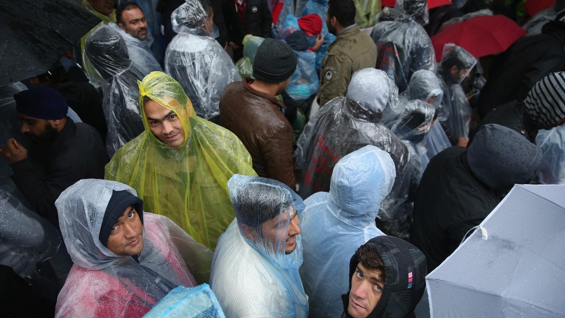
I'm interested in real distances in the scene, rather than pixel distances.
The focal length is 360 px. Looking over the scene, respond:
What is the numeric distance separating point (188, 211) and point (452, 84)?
3051mm

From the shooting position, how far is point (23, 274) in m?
2.00

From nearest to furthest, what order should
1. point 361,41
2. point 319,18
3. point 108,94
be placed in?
point 108,94 < point 361,41 < point 319,18

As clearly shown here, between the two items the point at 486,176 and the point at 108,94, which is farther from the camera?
the point at 108,94

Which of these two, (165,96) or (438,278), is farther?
(165,96)

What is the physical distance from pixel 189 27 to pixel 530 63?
3360 mm

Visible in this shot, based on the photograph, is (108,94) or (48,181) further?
(108,94)

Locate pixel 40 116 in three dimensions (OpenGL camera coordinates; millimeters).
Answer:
(-1545, 270, -2295)

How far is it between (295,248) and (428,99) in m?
2.27

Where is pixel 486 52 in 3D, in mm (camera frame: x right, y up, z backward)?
(2180, 1137, -3846)

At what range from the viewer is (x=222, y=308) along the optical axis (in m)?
1.44

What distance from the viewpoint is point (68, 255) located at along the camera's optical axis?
2.38 m

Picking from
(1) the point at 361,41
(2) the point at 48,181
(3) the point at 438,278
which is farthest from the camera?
(1) the point at 361,41

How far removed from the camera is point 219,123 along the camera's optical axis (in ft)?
10.6

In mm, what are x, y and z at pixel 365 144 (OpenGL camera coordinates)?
(548, 97, -2367)

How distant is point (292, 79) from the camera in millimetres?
4090

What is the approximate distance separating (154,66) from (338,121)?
2001mm

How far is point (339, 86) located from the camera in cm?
335

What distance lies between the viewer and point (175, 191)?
7.14ft

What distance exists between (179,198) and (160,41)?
3350 mm

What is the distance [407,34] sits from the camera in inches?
151

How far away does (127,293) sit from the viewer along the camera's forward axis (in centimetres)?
147

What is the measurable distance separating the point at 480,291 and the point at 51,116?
253cm
